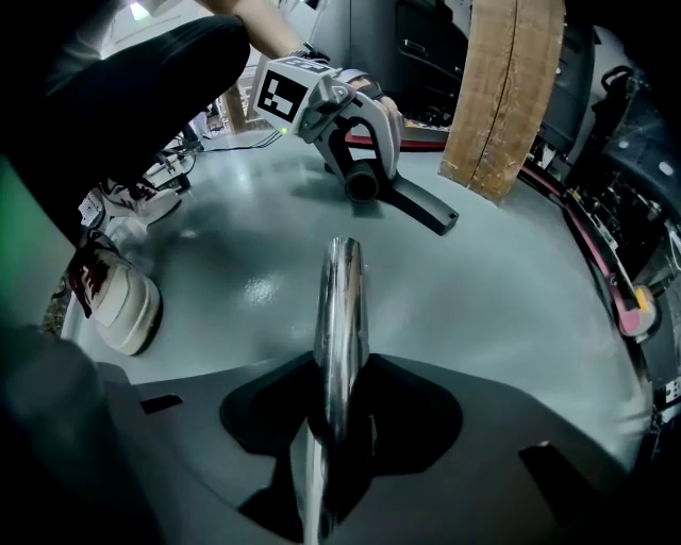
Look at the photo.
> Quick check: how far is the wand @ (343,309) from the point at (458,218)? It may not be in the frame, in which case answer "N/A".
230 mm or so.
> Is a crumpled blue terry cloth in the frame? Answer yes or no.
No
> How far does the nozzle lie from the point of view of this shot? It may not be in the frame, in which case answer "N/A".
About 188 mm.
